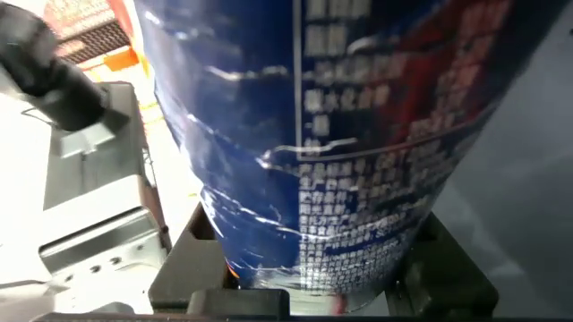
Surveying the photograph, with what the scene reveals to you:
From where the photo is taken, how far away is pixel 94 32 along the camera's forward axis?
59.2cm

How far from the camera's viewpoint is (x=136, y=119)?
44.4cm

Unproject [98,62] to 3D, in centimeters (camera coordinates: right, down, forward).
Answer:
(-41.2, -21.5, 64.5)

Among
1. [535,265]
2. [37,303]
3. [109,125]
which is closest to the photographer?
[535,265]

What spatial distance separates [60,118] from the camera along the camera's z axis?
410mm

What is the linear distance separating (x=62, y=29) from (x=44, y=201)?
416 millimetres

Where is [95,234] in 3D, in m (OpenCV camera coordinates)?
(-0.235, 0.094, 0.363)

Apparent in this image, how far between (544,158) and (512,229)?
0.070 metres

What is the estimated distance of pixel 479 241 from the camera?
0.711ft

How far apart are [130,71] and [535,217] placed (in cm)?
76.7

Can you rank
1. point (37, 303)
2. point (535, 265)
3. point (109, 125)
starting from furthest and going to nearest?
point (109, 125), point (37, 303), point (535, 265)

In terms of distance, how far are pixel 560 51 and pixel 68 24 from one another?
801 mm

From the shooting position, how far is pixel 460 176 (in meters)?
0.243

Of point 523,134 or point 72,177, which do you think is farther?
point 72,177

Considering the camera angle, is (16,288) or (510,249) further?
(16,288)

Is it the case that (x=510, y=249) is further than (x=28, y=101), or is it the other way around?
(x=28, y=101)

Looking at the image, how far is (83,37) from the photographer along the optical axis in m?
0.595

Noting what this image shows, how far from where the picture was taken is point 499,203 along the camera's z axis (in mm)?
228

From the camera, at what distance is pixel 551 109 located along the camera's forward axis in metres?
0.252

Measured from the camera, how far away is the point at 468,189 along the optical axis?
0.237 metres

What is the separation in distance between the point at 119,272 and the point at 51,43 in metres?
0.306

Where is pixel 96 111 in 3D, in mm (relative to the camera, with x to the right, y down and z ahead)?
(-277, -71, 430)

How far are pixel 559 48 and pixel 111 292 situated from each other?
0.531 metres
